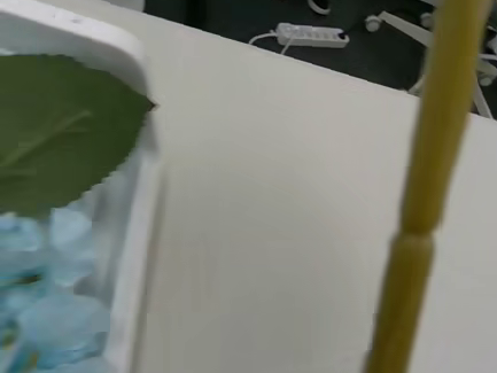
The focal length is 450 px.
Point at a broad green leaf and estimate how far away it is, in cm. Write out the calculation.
Location: (56, 131)
Endpoints: (76, 61), (76, 200)
Apparent size = 200 - 61 = 139 px
Physical size ≈ 6.8 cm
Distance from the camera = focal length · physical size / apparent size = 450 · 6.8 / 139 = 22.0 cm
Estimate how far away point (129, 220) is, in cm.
27.6
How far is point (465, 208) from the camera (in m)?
0.483
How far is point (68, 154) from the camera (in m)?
0.218
